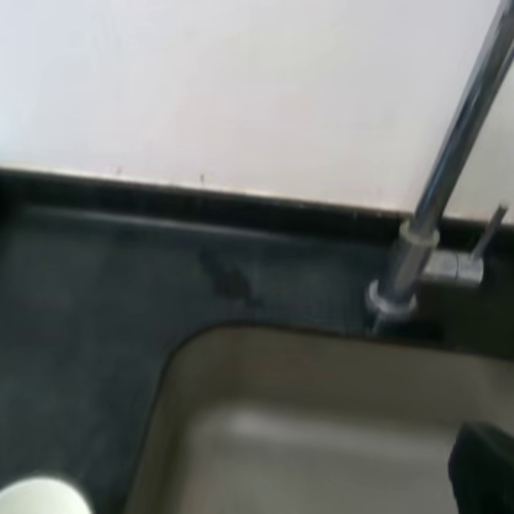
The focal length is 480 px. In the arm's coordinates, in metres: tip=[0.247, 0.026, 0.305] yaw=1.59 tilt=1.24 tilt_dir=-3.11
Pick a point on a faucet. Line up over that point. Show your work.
Faucet: pixel (456, 174)
Where the gripper would land: below the picture
Offset right in the picture ≈ 0.185 m
Offset up in the picture ≈ 0.287 m
Picture right, in the arm's axes = (cos(yaw), sin(yaw)) = (cos(1.59), sin(1.59)) = (-0.019, 1.000)
Picture up, in the arm's axes = (-sin(yaw), cos(yaw)) = (-1.000, -0.019)
Move = offset right × picture right + offset up × picture up = 0.185 × (-0.019, 1.000) + 0.287 × (-1.000, -0.019) = (-0.291, 0.180) m
Goal = tip + move = (0.247, 0.026) + (-0.291, 0.180) = (-0.044, 0.206) m
Length of the move = √((-0.291)² + 0.180²) = 0.342 m
Lined up before moving (within 0.02 m)? 0.342 ≥ 0.02, so no
